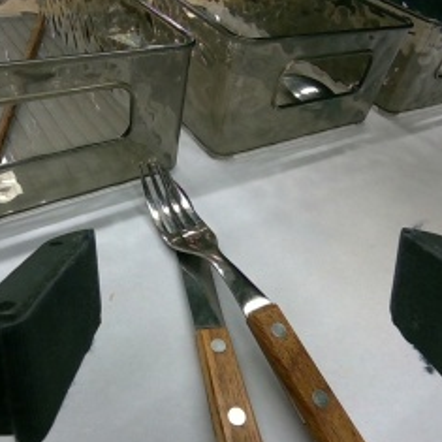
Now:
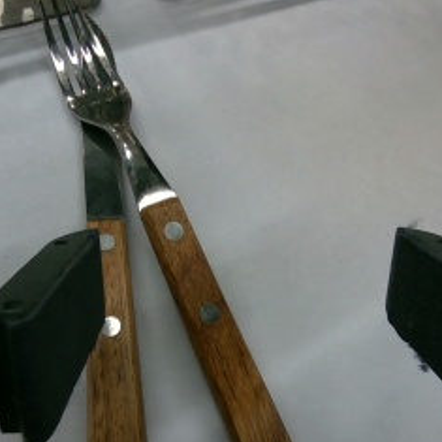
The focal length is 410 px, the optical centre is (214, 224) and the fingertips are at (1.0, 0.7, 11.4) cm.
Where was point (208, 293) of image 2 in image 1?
[315, 380]
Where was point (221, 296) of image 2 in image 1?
[325, 382]
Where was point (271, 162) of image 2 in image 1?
[330, 277]
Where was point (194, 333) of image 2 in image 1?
[311, 417]
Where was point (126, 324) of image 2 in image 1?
[249, 414]
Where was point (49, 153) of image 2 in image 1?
[153, 277]
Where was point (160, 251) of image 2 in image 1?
[270, 347]
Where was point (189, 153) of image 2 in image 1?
[263, 272]
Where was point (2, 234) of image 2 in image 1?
[125, 345]
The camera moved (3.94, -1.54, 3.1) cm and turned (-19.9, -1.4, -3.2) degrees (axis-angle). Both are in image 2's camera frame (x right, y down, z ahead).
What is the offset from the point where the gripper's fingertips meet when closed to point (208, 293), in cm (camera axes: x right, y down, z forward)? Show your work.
In image 1: (315, 380)
Lens distortion: small
Without the rotation = (315, 380) rotated by (19.9, 1.4, 3.2) degrees = (314, 236)
Parallax in x = 314 - 208 = 106 px
Pixels from centre = 314 - 214 = 100 px
Depth = (focal length * move right - pixels from centre * move ahead) / parallax = (410 * 3.94 - 100 * 3.1) / 106 = (1615.4 - 310) / 106 = 1305.4 / 106 = 12.3 cm
Right of the camera = (x - centre x) * depth / focal length = (208 - 214) * 12.3 / 410 = -0.2 cm
Down from the camera = (y - centre y) * depth / focal length = (293 - 224) * 12.3 / 410 = 2.1 cm
From the fingertips = (right, down, depth) - fingertips = (-0.2, 2.1, 12.3) - (1.0, 0.7, 11.4) = (-1.2, 1.4, 0.9) cm
Between the fingers? maybe
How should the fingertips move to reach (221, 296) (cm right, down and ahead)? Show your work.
In image 1: (325, 382)
Lens distortion: small
Without the rotation = (325, 382) rotated by (19.9, 1.4, 3.2) degrees = (323, 239)
Parallax in x = 323 - 221 = 102 px
Pixels from centre = 323 - 214 = 109 px
Depth = (focal length * move right - pixels from centre * move ahead) / parallax = (410 * 3.94 - 109 * 3.1) / 102 = (1615.4 - 337.9) / 102 = 1277.5 / 102 = 12.5 cm
Right of the camera = (x - centre x) * depth / focal length = (221 - 214) * 12.5 / 410 = 0.2 cm
Down from the camera = (y - centre y) * depth / focal length = (296 - 224) * 12.5 / 410 = 2.2 cm
From the fingertips = (right, down, depth) - fingertips = (0.2, 2.2, 12.5) - (1.0, 0.7, 11.4) = (-0.8, 1.5, 1.1) cm
Between the fingers? maybe
